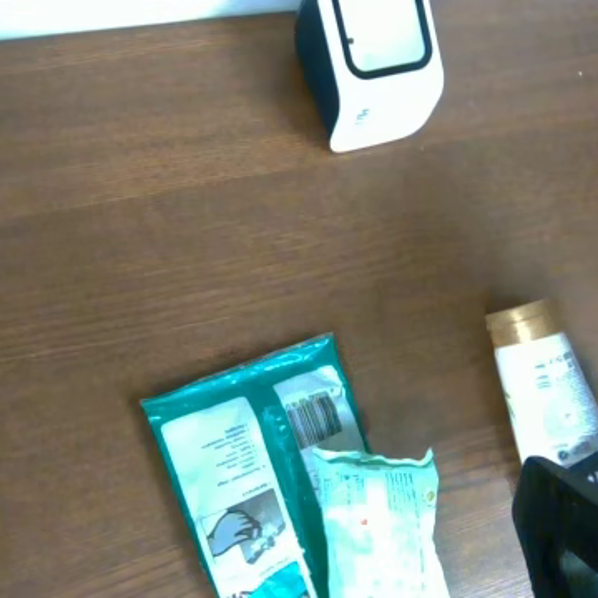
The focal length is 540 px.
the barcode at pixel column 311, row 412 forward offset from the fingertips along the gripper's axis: 225 millimeters
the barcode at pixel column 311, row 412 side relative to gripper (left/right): Right
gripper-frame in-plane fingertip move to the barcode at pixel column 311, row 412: Right by 40 millimeters / down by 158 millimeters
